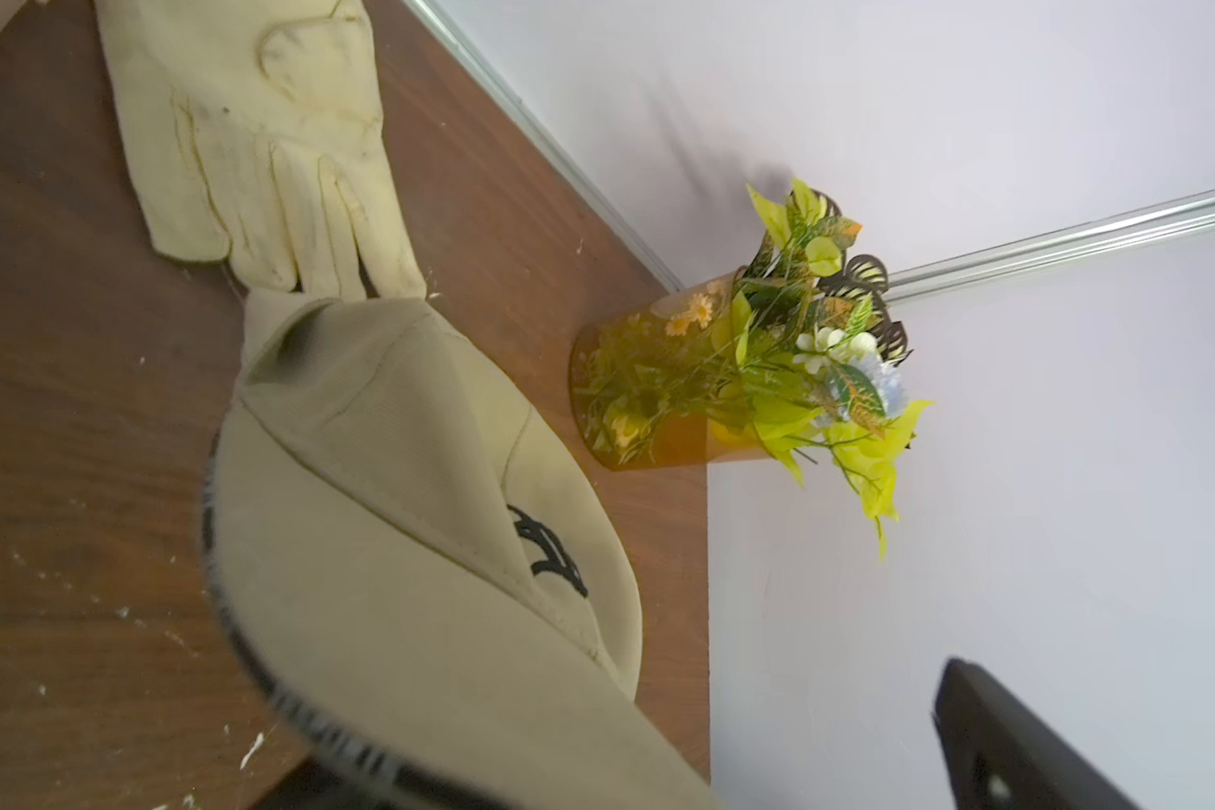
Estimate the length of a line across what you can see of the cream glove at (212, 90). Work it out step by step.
Physical size ≈ 14.1 cm
Edge pixels: (117, 111), (373, 57)
Size in the image = √((373 − 117)² + (111 − 57)²) = 262 px
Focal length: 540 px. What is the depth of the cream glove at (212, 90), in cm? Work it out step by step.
Depth = focal length × physical size / size in the image = 540 × 14.1 / 262 = 29.1 cm
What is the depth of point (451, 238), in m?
0.397
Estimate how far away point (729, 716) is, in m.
0.625
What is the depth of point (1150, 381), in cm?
55.1
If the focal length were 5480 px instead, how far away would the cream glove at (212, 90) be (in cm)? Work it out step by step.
Depth = focal length × physical size / size in the image = 5480 × 14.1 / 262 = 294.9 cm
